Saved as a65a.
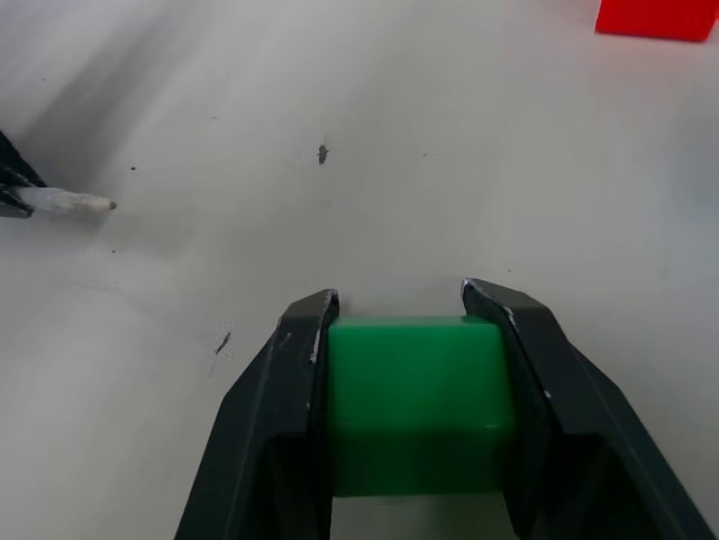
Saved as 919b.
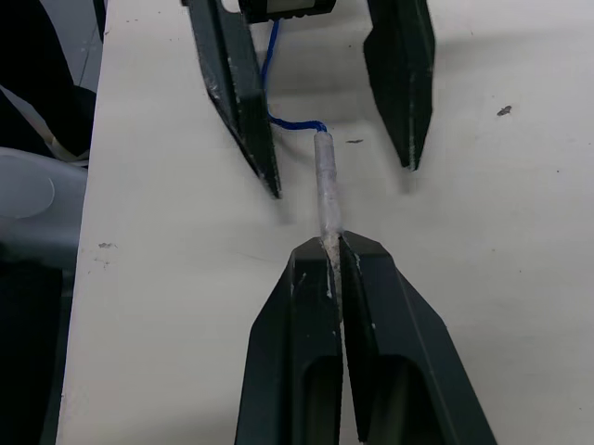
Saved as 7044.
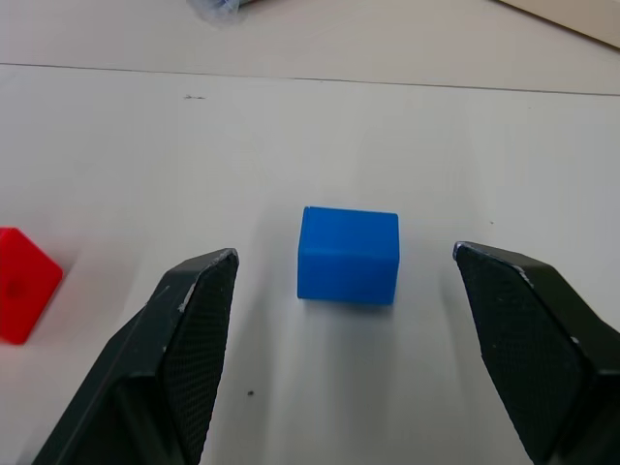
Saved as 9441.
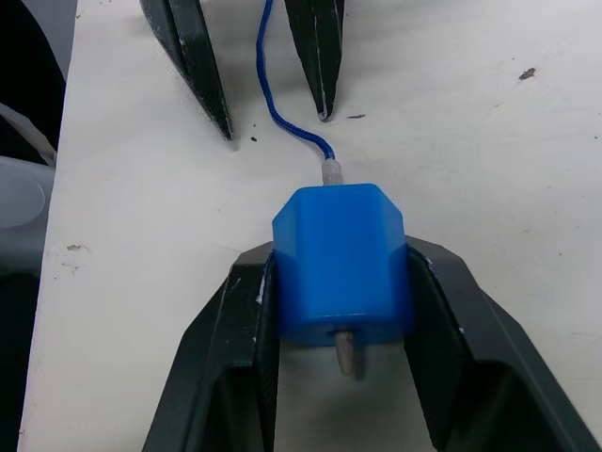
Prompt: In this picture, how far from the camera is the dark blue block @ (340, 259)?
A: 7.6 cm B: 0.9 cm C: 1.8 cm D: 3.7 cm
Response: A

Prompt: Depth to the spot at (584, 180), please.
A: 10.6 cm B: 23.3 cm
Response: A

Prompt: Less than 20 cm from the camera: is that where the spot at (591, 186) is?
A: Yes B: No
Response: A

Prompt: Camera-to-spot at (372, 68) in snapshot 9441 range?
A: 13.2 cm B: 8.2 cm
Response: A

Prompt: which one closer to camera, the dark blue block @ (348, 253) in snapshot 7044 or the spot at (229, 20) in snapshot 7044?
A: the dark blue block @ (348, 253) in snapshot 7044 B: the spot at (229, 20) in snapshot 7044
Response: A

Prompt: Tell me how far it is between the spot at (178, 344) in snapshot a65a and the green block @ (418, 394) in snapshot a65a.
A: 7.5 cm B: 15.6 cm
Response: A

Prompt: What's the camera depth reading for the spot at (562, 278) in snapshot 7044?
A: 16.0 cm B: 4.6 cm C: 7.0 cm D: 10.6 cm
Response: C

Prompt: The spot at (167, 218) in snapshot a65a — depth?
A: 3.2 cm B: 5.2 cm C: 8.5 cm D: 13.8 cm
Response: D

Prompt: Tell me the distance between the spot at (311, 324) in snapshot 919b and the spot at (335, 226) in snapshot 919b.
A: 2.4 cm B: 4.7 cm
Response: B

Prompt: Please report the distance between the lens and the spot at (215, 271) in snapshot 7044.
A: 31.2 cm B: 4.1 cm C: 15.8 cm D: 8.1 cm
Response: D

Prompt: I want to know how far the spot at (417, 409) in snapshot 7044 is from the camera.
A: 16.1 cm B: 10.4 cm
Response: B

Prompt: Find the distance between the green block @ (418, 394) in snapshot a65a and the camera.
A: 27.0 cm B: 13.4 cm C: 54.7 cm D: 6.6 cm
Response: D

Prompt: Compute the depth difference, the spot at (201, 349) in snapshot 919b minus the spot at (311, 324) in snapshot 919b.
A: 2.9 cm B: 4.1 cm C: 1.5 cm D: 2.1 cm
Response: B

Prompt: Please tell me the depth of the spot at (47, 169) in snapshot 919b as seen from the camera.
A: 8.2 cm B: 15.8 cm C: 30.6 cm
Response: C

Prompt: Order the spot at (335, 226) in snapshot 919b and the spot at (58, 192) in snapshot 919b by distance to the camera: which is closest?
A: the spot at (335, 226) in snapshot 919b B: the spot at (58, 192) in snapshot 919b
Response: A

